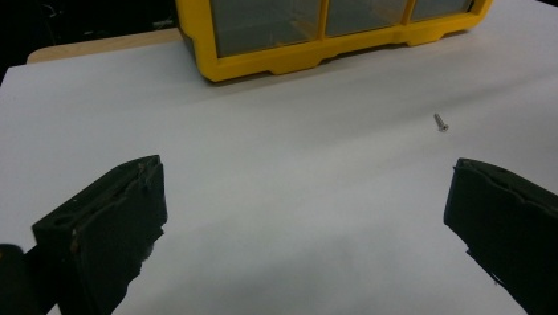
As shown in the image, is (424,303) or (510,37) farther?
(510,37)

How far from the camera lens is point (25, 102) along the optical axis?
0.264 metres

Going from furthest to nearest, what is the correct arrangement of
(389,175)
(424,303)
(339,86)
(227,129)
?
1. (339,86)
2. (227,129)
3. (389,175)
4. (424,303)

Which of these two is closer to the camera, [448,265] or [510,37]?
[448,265]

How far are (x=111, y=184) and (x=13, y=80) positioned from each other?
12.86 inches

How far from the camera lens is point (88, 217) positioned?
59 millimetres

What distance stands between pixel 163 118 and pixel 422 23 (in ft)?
1.079

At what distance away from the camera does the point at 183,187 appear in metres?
0.201

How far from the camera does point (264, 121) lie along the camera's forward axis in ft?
0.836

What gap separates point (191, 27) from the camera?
240 millimetres

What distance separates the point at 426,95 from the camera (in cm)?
29.0

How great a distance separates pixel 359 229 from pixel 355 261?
0.022 meters

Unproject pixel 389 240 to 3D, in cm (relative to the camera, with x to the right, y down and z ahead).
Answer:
(6.8, 5.1, 17.7)

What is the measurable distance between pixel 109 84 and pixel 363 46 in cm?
28.2

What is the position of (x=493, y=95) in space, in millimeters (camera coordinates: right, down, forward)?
(222, -64, 296)

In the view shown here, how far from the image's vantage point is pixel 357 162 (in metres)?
0.223

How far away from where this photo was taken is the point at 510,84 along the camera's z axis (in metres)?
0.314

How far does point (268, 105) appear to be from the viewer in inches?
10.70

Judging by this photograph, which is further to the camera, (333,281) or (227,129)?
(227,129)

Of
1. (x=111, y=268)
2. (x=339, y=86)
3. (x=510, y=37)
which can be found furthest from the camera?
(x=510, y=37)

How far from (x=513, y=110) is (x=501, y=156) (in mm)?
80

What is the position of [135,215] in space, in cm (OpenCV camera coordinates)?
(-3.6, 1.5, 7.2)
